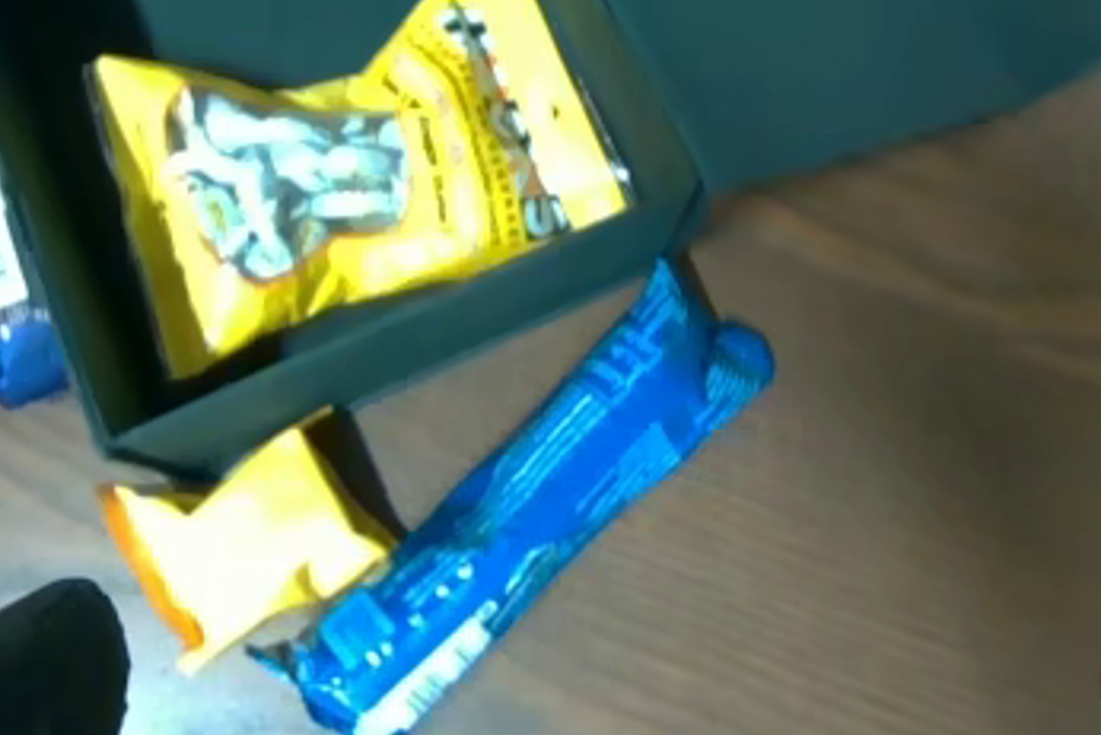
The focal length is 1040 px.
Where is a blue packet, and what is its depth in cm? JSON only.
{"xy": [679, 367], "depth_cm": 32.0}
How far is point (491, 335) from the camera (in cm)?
35.1
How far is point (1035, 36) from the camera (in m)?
0.409
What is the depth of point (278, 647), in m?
0.309
